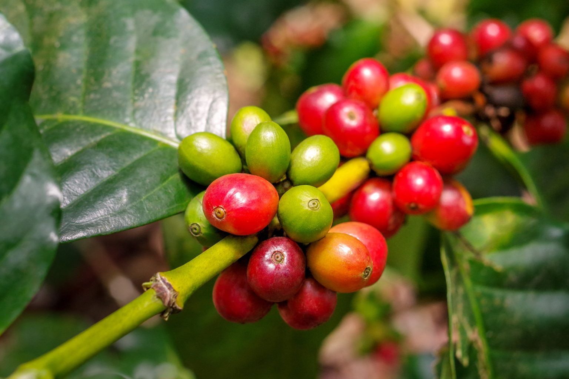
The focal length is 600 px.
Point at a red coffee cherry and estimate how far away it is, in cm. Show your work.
Location: (240, 203)
Endpoints: (202, 204), (278, 202)
Size in pixels = √((278 - 202)² + (204 - 202)²) = 76 px
Real size ≈ 1.5 cm
Distance from the camera = focal length × real size / size in pixels = 600 × 1.5 / 76 = 11.8 cm
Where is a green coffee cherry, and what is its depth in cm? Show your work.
Location: (207, 157)
Endpoints: (178, 153), (240, 163)
Size in pixels = √((240 - 178)² + (163 - 153)²) = 63 px
Real size ≈ 1.3 cm
Distance from the camera = focal length × real size / size in pixels = 600 × 1.3 / 63 = 12.4 cm
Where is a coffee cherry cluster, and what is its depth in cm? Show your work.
Location: (277, 221)
Endpoints: (207, 132), (332, 313)
Size in pixels = √((332 - 207)² + (313 - 132)²) = 220 px
Real size ≈ 4.4 cm
Distance from the camera = focal length × real size / size in pixels = 600 × 4.4 / 220 = 12.0 cm
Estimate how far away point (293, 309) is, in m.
0.124
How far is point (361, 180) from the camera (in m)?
0.143
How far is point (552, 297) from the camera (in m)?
0.163
